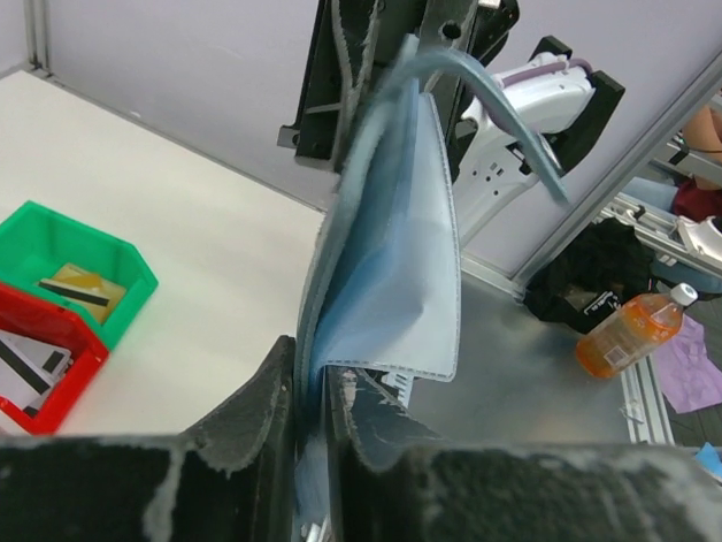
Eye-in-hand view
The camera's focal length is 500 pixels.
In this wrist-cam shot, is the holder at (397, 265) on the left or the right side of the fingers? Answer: Right
